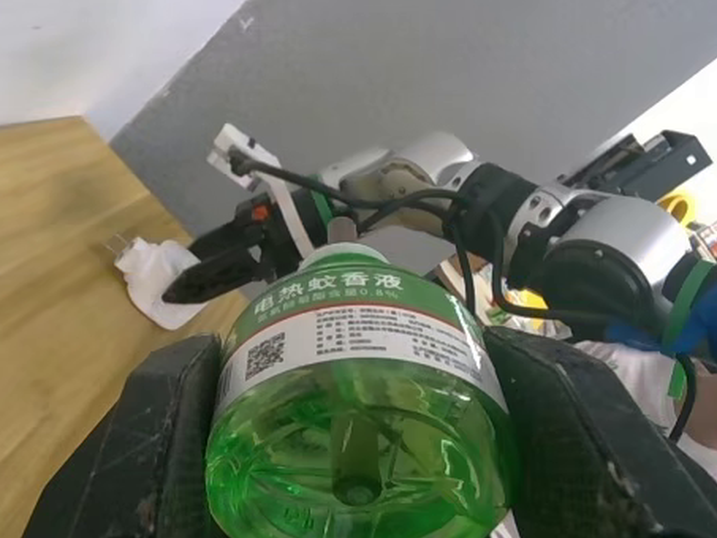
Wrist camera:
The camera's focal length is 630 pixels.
Give me the range from the camera to point (x=467, y=383). Answer in a sentence.
It's 7.5 cm away.
is the green bottle near (x=352, y=405) nearer to camera compared to point (x=526, y=247)
Yes or no?
Yes
Point (x=65, y=138) — depth? Tell me briefly.
About 55.4 cm.
